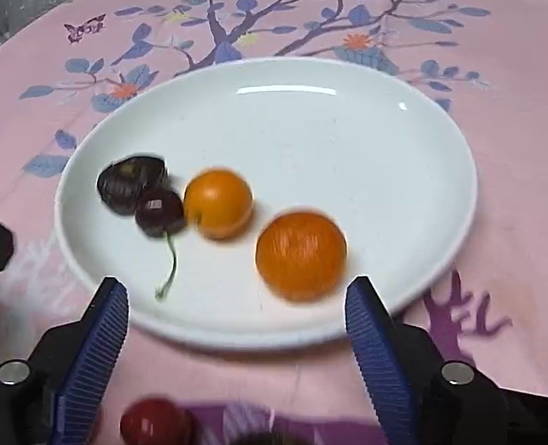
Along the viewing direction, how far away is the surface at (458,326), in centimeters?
20.8 cm
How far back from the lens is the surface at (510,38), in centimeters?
40.3 cm
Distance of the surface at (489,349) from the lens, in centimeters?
19.6 cm
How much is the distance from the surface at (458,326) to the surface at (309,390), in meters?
0.081 m
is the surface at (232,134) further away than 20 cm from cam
Yep
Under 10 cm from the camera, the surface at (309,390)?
Nope
